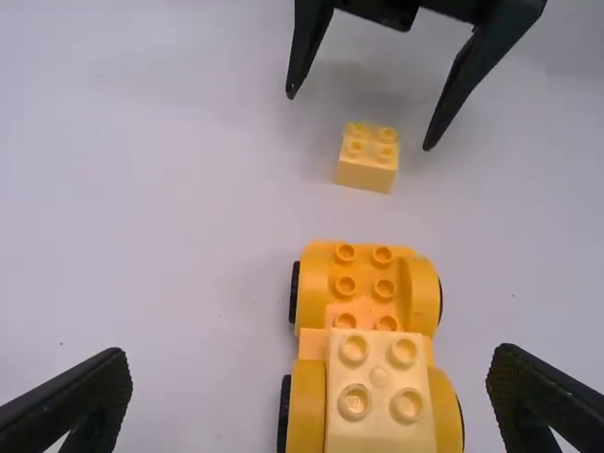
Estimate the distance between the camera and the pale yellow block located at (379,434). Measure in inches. 4.3
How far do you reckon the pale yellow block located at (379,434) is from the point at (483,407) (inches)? 2.6
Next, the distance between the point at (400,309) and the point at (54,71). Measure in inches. 11.4
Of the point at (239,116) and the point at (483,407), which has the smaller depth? point at (483,407)
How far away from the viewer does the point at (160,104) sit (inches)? 10.0
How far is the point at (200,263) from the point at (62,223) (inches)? 3.1
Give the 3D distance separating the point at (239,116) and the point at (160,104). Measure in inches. 2.2
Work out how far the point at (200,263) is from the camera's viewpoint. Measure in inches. 7.2
